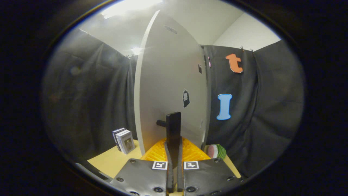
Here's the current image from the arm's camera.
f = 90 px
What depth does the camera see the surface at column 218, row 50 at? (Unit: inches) 30.0 in.
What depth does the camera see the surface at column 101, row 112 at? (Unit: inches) 27.4 in.
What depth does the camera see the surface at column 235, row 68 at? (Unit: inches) 28.7 in.
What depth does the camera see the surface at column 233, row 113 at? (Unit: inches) 30.3 in.
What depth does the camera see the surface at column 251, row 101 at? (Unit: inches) 27.6 in.
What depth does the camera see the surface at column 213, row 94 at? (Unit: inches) 32.3 in.
